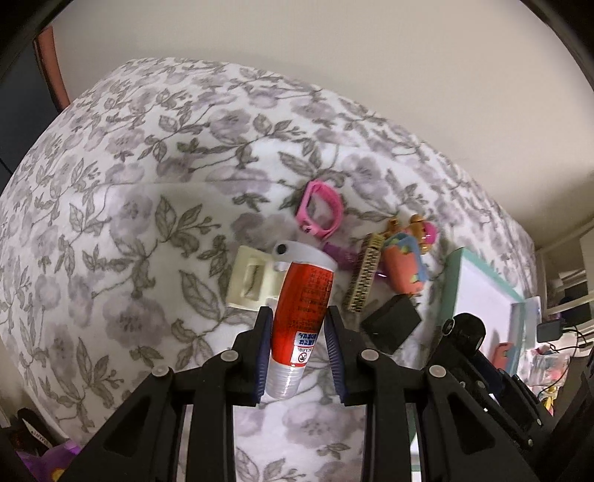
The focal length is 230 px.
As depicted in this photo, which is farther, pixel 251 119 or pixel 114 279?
pixel 251 119

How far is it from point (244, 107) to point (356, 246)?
0.891 feet

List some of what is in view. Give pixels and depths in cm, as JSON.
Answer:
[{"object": "black box", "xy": [392, 323], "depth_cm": 19.9}]

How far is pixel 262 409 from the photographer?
178 millimetres

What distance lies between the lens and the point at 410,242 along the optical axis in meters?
0.212

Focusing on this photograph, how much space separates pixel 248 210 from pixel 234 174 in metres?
0.053

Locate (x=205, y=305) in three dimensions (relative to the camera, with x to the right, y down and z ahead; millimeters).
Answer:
(-85, 48, 201)

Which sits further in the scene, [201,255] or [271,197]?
[271,197]

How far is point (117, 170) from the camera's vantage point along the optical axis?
22.5 cm

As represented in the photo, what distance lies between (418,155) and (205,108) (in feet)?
1.200

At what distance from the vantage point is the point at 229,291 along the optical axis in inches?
7.13

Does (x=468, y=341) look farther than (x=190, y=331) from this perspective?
No

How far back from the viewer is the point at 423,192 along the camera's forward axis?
0.303 m

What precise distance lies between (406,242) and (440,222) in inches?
5.55

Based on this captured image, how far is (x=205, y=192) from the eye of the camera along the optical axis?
0.230m

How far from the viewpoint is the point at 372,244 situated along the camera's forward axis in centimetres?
21.7

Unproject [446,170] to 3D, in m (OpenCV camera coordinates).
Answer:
(0.284, -0.161, 0.344)

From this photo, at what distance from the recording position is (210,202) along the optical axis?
0.759 feet
